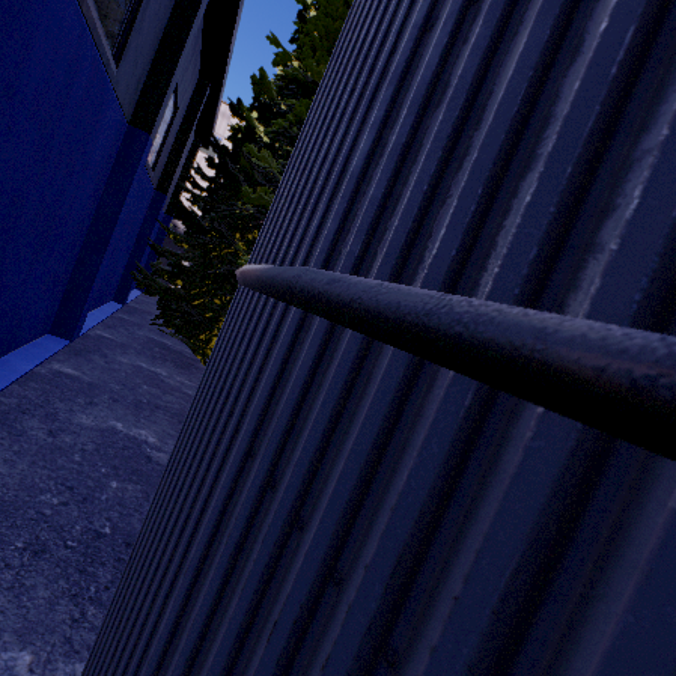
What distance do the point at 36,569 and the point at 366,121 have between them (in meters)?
4.17

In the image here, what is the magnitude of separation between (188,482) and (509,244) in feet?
5.48

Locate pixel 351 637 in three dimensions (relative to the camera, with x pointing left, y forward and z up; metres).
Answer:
(-0.02, 0.81, -0.51)

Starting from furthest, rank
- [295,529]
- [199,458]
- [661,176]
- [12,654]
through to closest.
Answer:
[12,654] > [199,458] > [295,529] > [661,176]

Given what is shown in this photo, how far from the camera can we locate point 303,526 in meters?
1.04

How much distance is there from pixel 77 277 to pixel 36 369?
3.19 metres

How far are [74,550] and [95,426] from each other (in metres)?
3.08

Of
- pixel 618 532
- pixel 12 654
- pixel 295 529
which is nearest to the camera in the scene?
pixel 618 532

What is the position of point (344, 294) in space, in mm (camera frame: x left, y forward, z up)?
(-11, 1149, 102)

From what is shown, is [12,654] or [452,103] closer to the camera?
[452,103]

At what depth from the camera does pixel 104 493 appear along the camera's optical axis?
5.22m

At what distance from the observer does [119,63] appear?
817cm

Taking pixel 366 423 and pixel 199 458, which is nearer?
pixel 366 423

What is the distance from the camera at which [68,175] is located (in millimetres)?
7713

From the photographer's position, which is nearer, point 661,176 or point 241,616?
point 661,176

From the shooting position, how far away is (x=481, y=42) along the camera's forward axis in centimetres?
111

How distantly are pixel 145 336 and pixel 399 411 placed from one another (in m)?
16.0

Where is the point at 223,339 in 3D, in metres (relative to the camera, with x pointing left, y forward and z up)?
(0.63, 2.61, -0.01)

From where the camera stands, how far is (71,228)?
30.0ft

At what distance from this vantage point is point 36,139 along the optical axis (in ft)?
19.4

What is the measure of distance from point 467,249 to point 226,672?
1089mm

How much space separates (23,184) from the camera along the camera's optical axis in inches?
237

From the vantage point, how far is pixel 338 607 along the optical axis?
866 millimetres
